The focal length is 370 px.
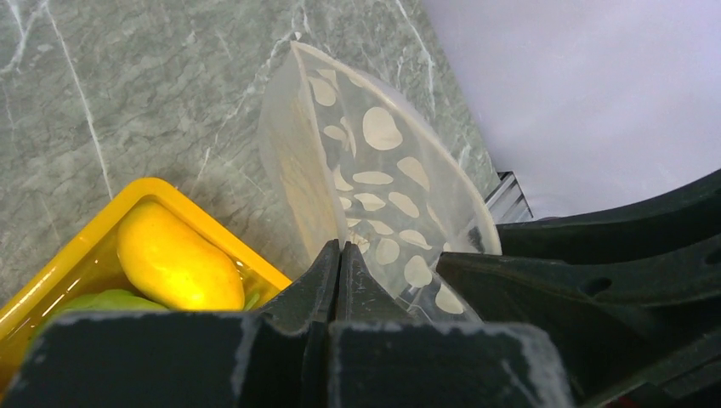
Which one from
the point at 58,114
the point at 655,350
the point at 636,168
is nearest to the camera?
the point at 655,350

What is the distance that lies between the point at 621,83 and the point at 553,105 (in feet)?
0.266

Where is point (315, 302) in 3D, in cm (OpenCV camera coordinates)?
(-1.0, 2.2, 8.5)

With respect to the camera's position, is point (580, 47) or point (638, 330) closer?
point (638, 330)

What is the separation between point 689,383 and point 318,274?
10.2cm

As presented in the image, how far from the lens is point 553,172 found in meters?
0.533

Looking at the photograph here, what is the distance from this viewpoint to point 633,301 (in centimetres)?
9.9

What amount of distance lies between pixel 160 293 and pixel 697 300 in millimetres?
296

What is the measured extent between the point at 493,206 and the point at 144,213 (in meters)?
0.470

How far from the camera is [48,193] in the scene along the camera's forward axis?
0.273 m

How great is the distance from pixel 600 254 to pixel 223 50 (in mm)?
343

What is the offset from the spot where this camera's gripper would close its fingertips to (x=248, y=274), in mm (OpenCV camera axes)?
(-90, 42, 168)

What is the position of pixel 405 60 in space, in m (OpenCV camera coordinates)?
(0.058, -0.186, 0.469)

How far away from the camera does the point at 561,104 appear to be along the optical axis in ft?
1.497

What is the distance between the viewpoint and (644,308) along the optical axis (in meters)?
0.098

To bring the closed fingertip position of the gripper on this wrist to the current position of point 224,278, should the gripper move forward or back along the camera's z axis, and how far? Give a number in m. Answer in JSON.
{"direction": "forward", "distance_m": 0.143}

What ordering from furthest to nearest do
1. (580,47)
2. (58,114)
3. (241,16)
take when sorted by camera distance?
(580,47)
(241,16)
(58,114)

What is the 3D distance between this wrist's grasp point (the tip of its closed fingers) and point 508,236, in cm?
8.1

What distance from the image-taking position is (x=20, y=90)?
0.265m

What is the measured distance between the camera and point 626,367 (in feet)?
0.367

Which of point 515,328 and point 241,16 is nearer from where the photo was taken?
point 515,328

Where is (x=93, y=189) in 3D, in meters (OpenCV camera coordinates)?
(-0.212, -0.014, 0.288)

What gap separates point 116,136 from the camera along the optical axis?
11.71 inches

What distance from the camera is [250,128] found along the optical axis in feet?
1.176

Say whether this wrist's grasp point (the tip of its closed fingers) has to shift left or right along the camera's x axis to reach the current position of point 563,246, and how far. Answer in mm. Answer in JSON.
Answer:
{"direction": "right", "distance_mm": 93}

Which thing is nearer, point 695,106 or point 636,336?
point 636,336

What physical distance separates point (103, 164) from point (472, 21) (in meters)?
0.444
